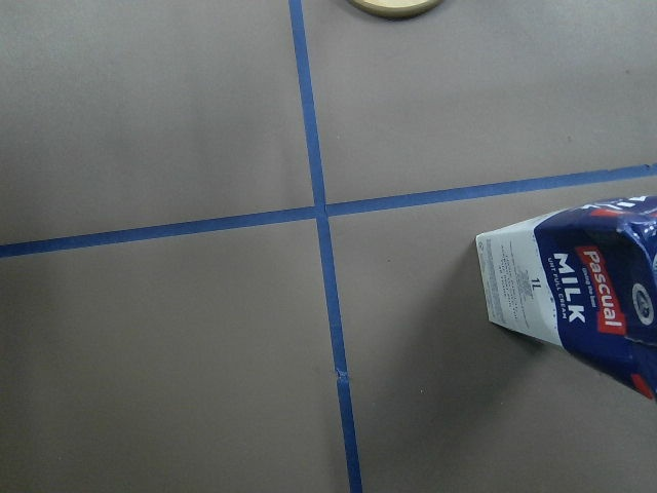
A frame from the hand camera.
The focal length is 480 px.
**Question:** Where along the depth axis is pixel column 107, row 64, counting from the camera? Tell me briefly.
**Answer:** The depth is 38.3 centimeters.

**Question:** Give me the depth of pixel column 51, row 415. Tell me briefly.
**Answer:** 38.3 centimeters from the camera.

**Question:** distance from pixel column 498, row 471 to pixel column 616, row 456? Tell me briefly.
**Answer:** About 9.5 centimeters apart.

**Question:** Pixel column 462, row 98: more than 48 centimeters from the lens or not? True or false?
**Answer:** False.

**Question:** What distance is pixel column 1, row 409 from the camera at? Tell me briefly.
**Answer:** Roughly 38.3 centimeters from the viewpoint.

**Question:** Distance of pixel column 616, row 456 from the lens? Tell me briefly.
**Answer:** Somewhere near 38.0 centimeters.

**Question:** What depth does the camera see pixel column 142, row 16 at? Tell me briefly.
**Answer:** Looks like 38.3 centimeters.

